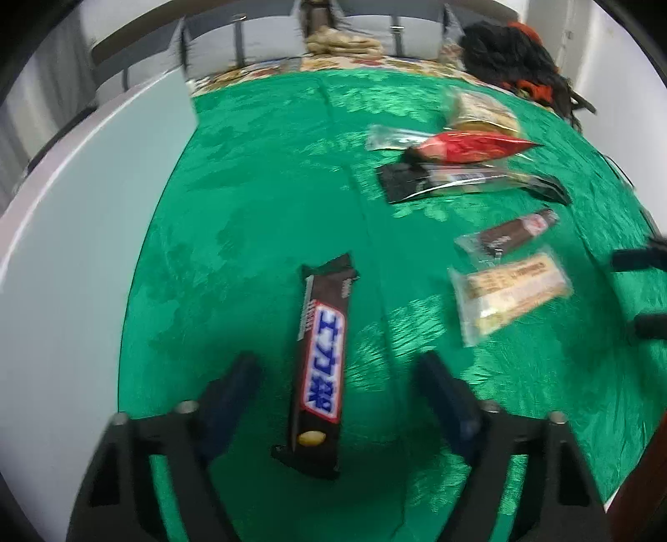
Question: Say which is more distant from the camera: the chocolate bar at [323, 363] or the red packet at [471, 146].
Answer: The red packet.

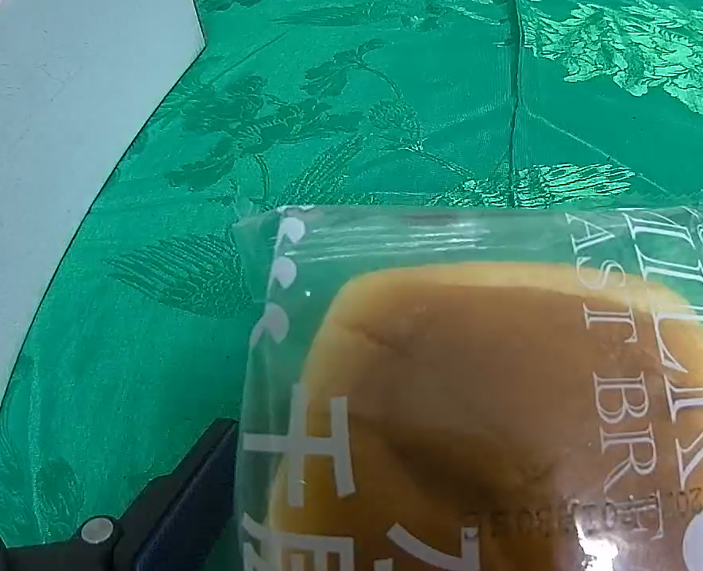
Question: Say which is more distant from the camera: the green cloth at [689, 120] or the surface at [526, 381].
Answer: The green cloth at [689, 120].

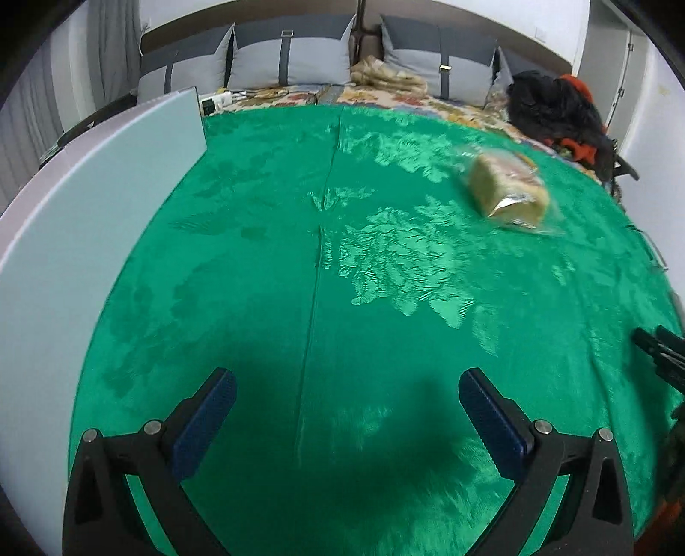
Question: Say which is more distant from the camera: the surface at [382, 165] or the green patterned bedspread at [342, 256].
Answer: The surface at [382, 165].

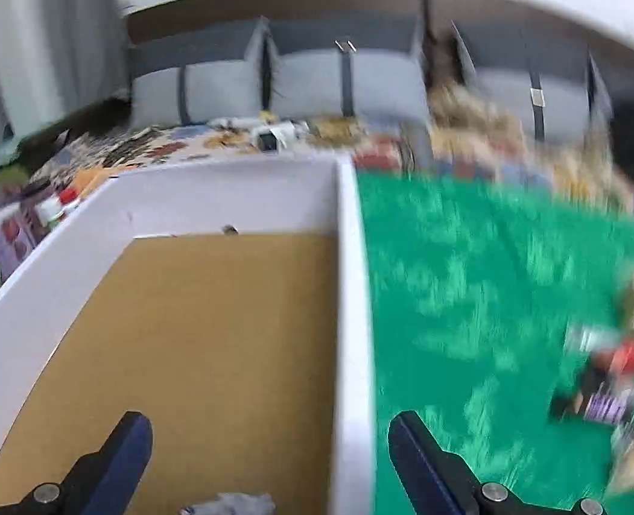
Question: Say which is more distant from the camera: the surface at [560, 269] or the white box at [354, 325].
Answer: The surface at [560, 269].

